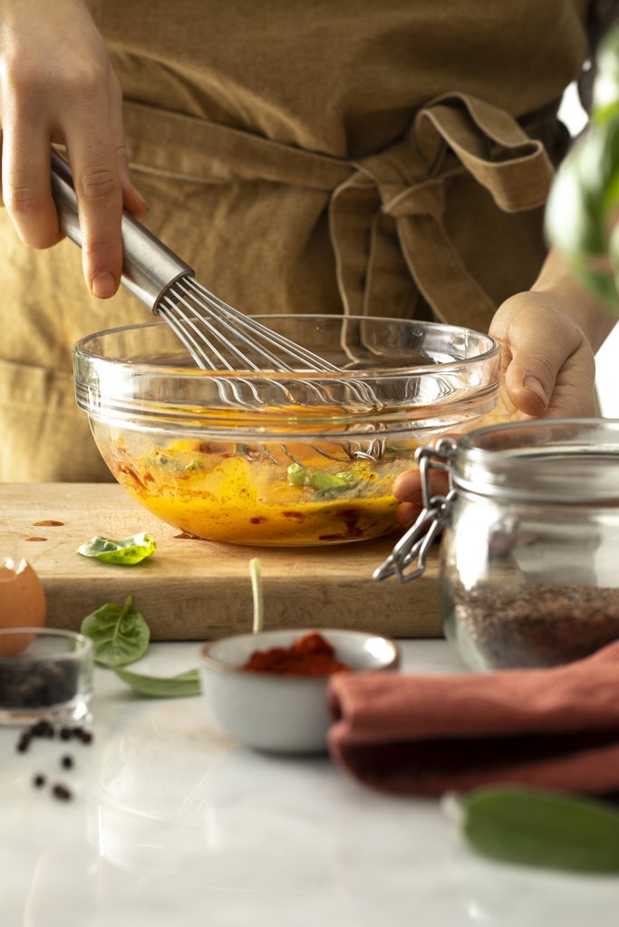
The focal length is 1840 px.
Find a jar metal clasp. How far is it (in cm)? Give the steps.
Position in the image: (426, 517)
Opposite edges: (400, 580), (450, 437)
Size in pixels = sqrt((450 - 400)^2 + (580 - 437)^2) = 151 px
Physical size ≈ 6.7 cm
Depth = focal length * physical size / size in pixels = 1840 * 6.7 / 151 = 81.6 cm
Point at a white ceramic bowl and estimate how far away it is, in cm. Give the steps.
Position in the image: (281, 696)
Opposite edges: (207, 703), (398, 661)
Size in pixels = sqrt((398 - 207)^2 + (703 - 661)^2) = 196 px
Physical size ≈ 7.7 cm
Depth = focal length * physical size / size in pixels = 1840 * 7.7 / 196 = 72.3 cm
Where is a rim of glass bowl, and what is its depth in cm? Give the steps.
Position in the image: (288, 421)
Opposite edges: (77, 391), (497, 387)
Size in pixels = sqrt((497 - 77)^2 + (391 - 387)^2) = 420 px
Physical size ≈ 21.0 cm
Depth = focal length * physical size / size in pixels = 1840 * 21.0 / 420 = 92.0 cm
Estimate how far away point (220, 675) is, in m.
0.719
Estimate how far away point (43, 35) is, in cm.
97.5
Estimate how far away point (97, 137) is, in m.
0.964
